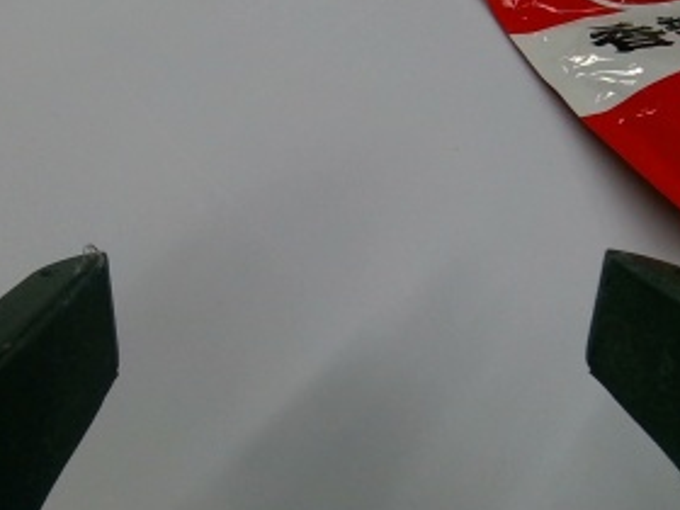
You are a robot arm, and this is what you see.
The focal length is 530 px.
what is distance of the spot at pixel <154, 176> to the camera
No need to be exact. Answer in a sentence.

The spot at pixel <154, 176> lies at roughly 8 in from the camera.

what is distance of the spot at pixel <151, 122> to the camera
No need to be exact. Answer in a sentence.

The spot at pixel <151, 122> lies at roughly 9 in from the camera.

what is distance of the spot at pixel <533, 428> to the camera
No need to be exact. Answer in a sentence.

The spot at pixel <533, 428> lies at roughly 5 in from the camera.

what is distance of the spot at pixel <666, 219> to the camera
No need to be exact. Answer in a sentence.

The spot at pixel <666, 219> lies at roughly 7 in from the camera.

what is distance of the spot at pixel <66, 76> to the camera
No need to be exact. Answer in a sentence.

The spot at pixel <66, 76> lies at roughly 10 in from the camera.

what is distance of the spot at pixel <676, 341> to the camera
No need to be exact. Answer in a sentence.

The spot at pixel <676, 341> lies at roughly 3 in from the camera.

